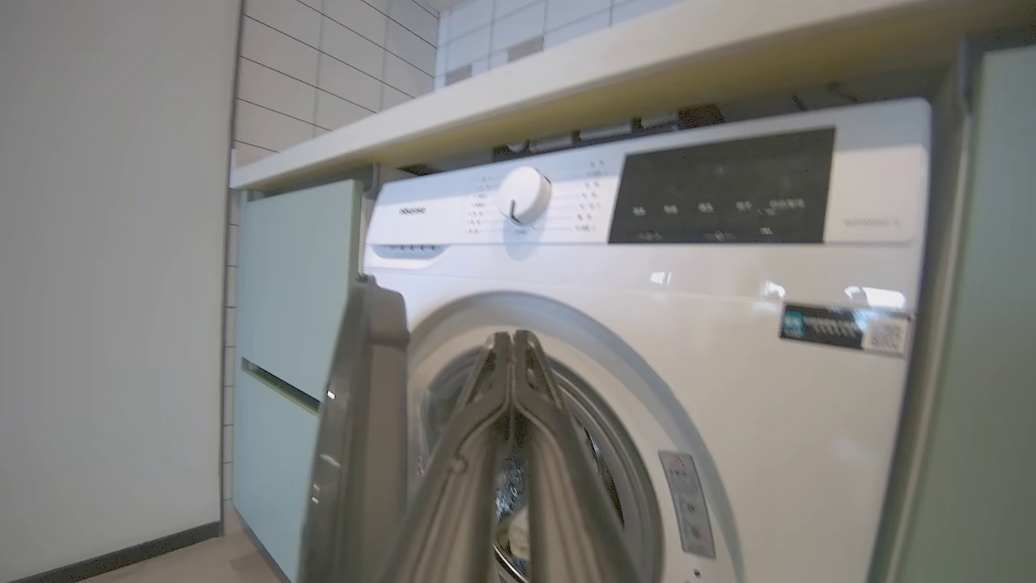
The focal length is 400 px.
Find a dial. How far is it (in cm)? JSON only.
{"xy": [524, 195], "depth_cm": 36.8}
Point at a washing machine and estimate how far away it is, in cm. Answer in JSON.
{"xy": [728, 363], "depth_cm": 27.0}
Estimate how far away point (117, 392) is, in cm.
86.6
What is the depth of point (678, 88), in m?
0.289
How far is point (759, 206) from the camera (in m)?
0.260
